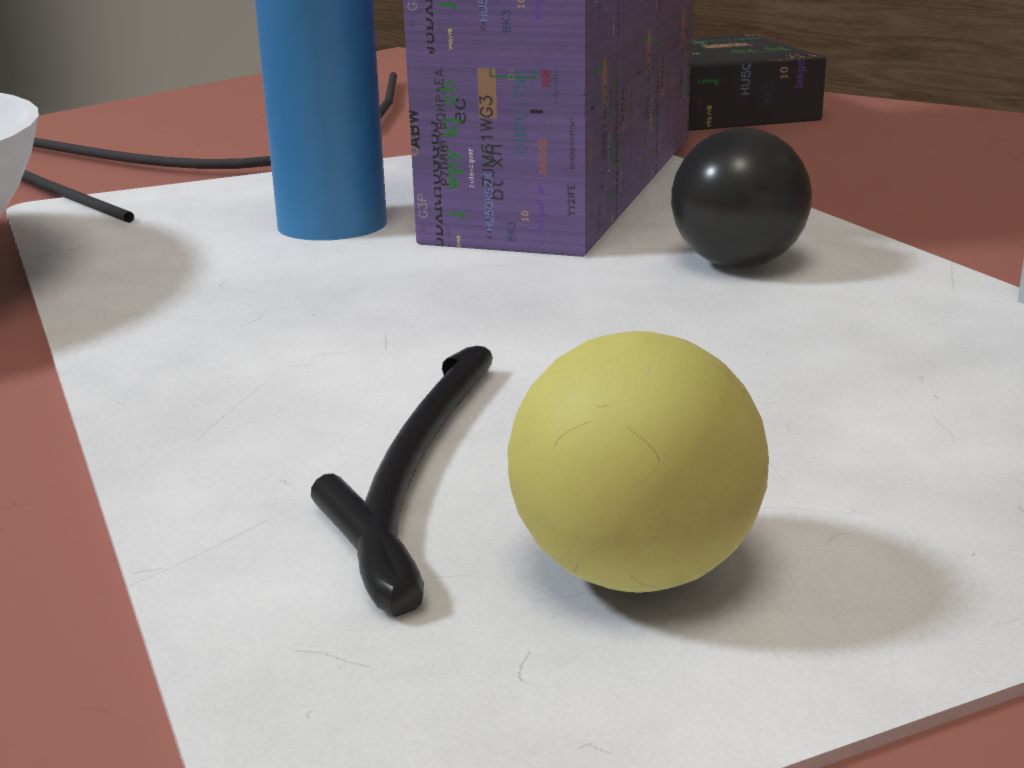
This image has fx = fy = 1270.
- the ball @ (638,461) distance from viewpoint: 189 mm.
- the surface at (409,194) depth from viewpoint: 455 mm.
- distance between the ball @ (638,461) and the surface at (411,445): 74 mm.
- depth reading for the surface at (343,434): 272 mm.
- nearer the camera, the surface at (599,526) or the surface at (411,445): The surface at (599,526).
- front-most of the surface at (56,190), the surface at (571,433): The surface at (571,433).
